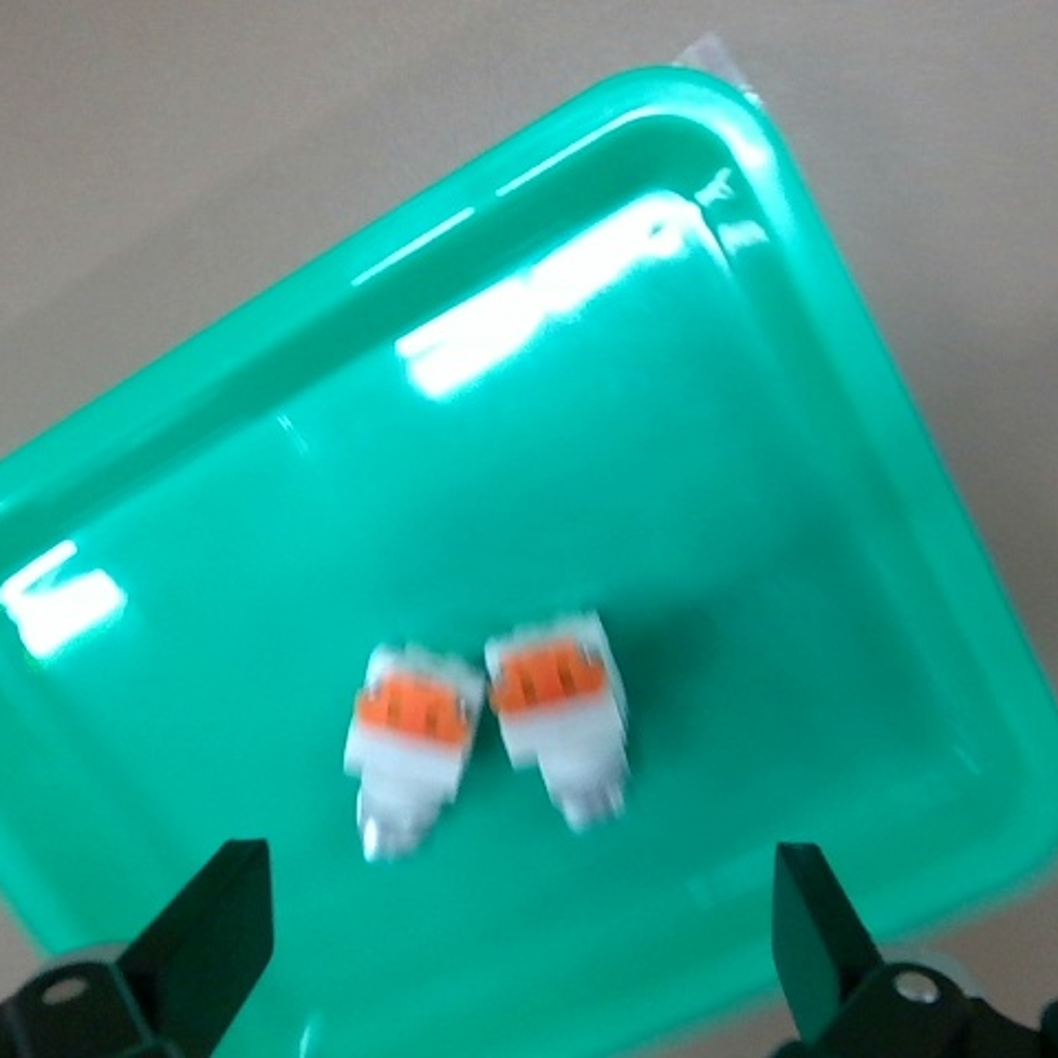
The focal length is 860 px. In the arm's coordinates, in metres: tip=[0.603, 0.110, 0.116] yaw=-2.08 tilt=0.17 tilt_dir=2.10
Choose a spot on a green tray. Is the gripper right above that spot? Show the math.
Green tray: pixel (589, 380)
Spot straight below the gripper: (571, 678)
Gap right in the image ~ 0.005 m
Gap up in the image ~ 0.084 m
Image right, in the arm's axes = (cos(yaw), sin(yaw)) = (cos(-2.08), sin(-2.08)) = (-0.487, -0.873)
Image up, in the arm's axes = (-sin(yaw), cos(yaw)) = (0.873, -0.487)
Move = gap right * image right + gap up * image up = 0.005 * (-0.487, -0.873) + 0.084 * (0.873, -0.487) = (0.071, -0.045) m
New position = tip + move = (0.603, 0.110) + (0.071, -0.045) = (0.674, 0.065) m
Distance to move = sqrt(0.071**2 + (-0.045)**2) = 0.084 m
Lined up (within 0.02 m)? 0.084 >= 0.02, so no
